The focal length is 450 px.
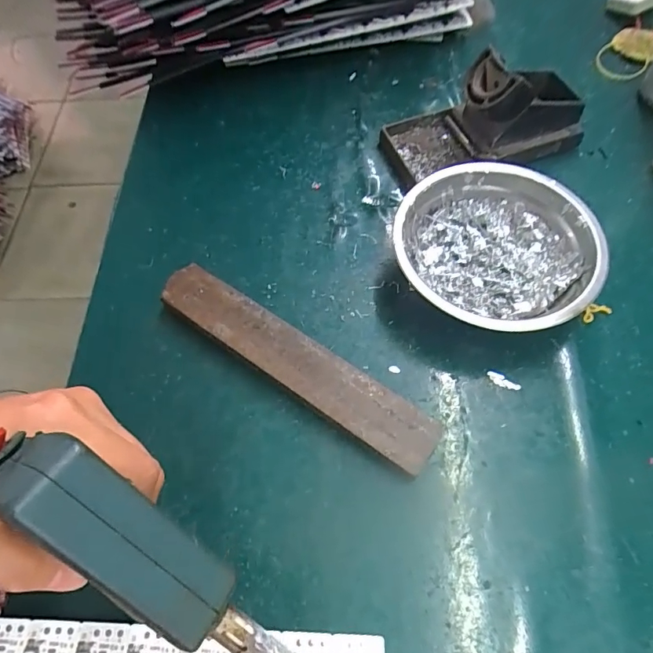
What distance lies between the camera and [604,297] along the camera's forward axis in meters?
0.297

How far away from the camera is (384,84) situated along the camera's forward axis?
408mm

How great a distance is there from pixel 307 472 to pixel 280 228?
18.5 cm

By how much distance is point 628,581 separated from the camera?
0.746 ft

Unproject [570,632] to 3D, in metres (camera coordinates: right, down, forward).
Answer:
(0.121, 0.152, 0.220)

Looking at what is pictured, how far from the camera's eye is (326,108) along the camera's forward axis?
397 millimetres

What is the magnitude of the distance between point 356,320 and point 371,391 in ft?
0.192

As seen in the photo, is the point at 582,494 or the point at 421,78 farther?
the point at 421,78

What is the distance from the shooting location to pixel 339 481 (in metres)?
0.256

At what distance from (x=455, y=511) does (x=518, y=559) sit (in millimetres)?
38

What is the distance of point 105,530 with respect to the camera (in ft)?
0.449

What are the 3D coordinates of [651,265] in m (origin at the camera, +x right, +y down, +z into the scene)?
(0.226, -0.042, 0.311)

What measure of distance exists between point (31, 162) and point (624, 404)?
185.3 centimetres

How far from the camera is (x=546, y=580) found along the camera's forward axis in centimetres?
23.0

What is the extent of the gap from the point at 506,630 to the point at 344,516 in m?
0.096

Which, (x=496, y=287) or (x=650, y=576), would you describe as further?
(x=496, y=287)

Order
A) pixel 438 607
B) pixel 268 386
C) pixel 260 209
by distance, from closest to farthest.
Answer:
pixel 438 607 < pixel 268 386 < pixel 260 209

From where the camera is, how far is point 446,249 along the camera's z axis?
1.013ft

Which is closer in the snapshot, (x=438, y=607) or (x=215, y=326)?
(x=438, y=607)

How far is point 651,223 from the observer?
32.9cm

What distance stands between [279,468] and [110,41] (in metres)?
0.422

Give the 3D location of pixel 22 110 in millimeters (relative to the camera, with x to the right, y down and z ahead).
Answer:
(-1029, -732, 1507)

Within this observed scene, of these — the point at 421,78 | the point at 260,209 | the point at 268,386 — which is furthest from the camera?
the point at 421,78
